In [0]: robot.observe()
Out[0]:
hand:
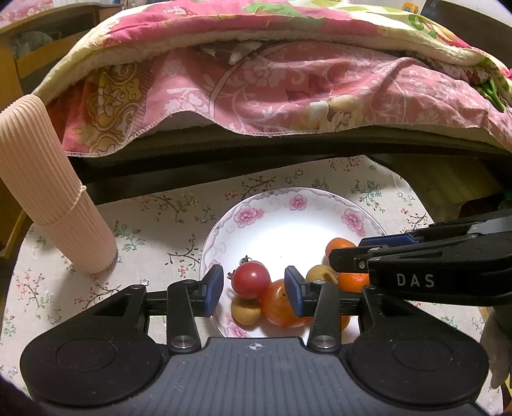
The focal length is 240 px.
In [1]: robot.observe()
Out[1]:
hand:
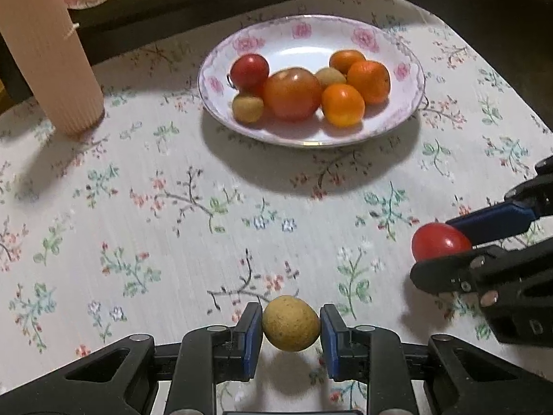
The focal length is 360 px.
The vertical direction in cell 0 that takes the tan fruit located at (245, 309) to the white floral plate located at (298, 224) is up.
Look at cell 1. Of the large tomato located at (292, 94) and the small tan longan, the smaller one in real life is the small tan longan.
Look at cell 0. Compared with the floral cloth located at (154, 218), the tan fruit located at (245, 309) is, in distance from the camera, closer.
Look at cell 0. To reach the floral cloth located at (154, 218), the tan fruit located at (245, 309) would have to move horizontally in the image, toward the left.
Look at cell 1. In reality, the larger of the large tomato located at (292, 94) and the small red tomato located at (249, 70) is the large tomato.
